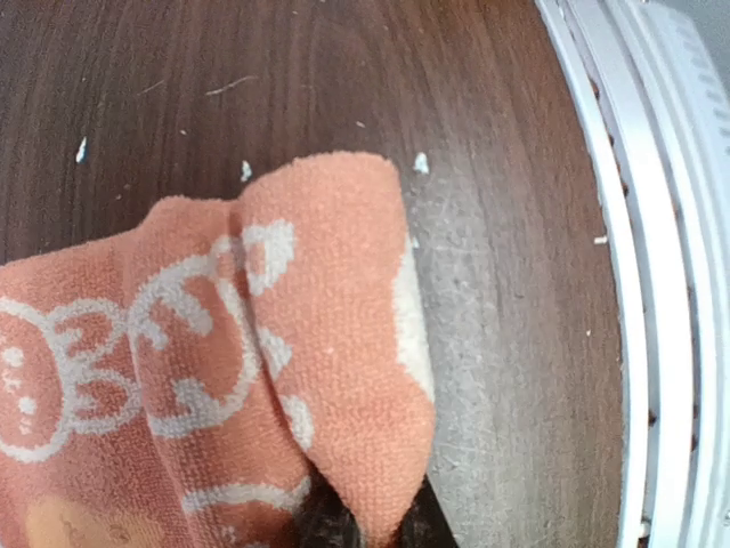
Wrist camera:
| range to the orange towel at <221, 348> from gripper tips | 5 centimetres |
